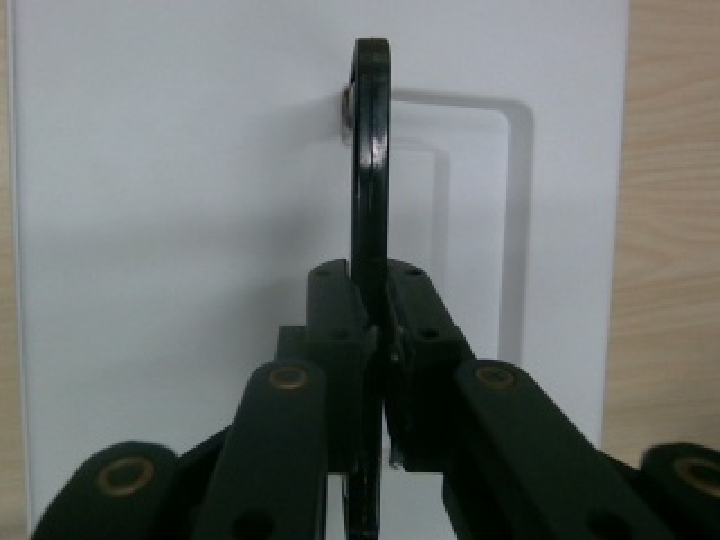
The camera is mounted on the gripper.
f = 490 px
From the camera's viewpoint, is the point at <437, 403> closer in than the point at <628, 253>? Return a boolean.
True
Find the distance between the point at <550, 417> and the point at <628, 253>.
Roughly 322 millimeters.
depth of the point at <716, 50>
Roughly 347 millimeters.
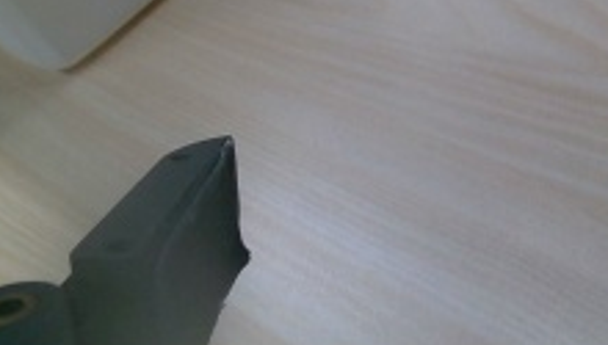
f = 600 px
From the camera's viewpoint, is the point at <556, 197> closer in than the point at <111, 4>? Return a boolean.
True
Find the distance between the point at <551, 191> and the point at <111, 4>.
Roughly 192 millimeters.
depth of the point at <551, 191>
Roughly 176 millimeters.
